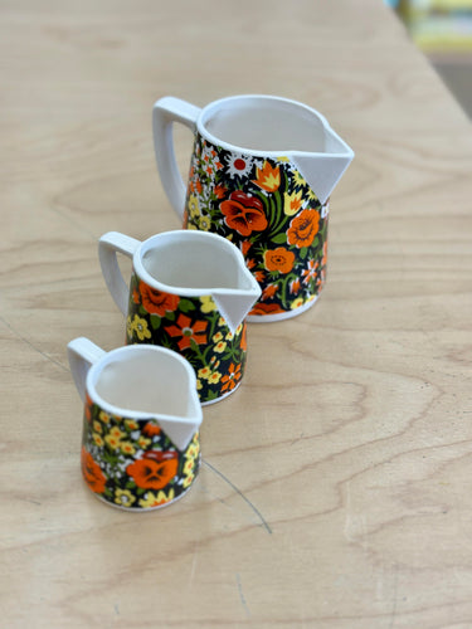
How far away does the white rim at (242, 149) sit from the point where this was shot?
601 millimetres

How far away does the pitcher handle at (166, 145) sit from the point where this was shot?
678 millimetres

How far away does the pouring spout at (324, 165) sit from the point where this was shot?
603 millimetres

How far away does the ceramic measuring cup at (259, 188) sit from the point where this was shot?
600 millimetres

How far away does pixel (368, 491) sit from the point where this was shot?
567 millimetres

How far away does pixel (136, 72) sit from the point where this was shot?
887 millimetres

